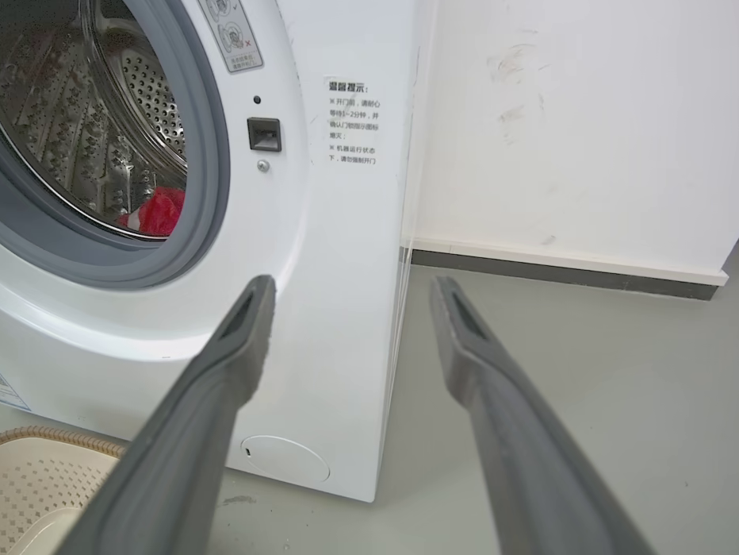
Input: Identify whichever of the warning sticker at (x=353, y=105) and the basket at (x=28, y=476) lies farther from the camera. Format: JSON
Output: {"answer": "basket"}
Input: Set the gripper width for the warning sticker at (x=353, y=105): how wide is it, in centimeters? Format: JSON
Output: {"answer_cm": 3.1}
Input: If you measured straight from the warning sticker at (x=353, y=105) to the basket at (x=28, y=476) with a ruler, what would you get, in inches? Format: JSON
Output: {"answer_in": 22.7}
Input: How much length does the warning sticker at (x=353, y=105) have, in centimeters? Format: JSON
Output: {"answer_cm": 4.8}
